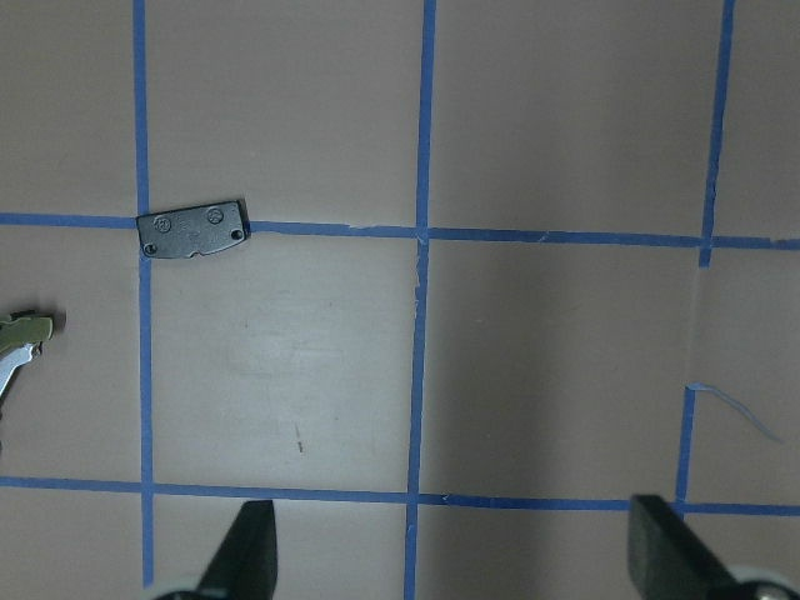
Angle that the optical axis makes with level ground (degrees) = 83
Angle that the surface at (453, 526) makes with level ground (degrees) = 0
